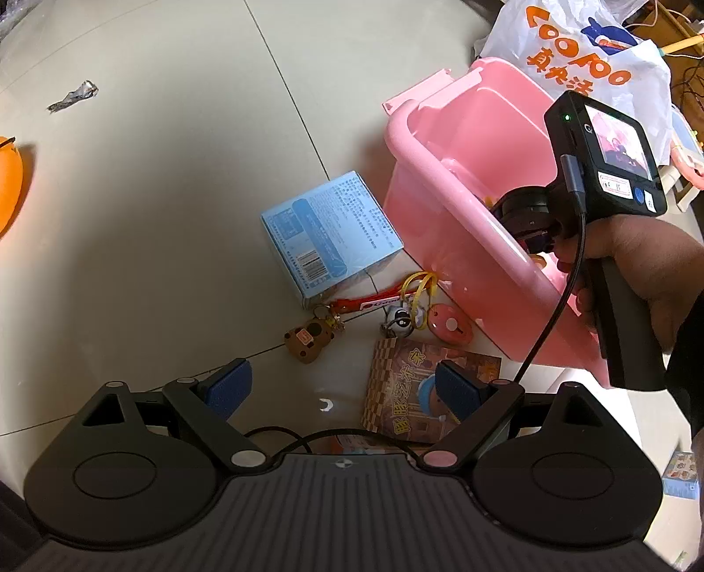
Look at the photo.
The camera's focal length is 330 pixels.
In this image, the depth of the brown animal keychain seen at (308, 336) is roughly 282mm.
The camera is separated from the pink oval charm seen at (449, 325) by 319mm.
Weighing the light blue box seen at (330, 233) against point (297, 381) for camera distance, the nearer is the light blue box seen at (330, 233).
The camera is separated from point (572, 180) by 137mm.
The estimated depth of the brown checkered card seen at (409, 383) from the camera is 250mm.
